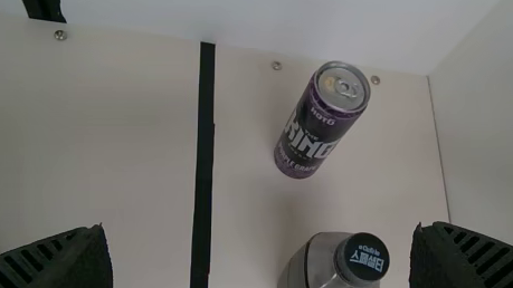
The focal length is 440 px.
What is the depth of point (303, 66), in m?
0.58
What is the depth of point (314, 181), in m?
0.53
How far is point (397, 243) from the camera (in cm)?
53.2
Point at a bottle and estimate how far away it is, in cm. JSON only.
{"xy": [332, 276], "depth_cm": 34.7}
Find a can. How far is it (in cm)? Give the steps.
Position in the image: (334, 97)
Opposite edges: (297, 103), (342, 136)
Apparent span = sqrt((342 - 297)^2 + (136 - 103)^2) = 56 px
Physical span ≈ 5.4 cm
Distance = focal length * physical span / apparent span = 440 * 5.4 / 56 = 42.4 cm
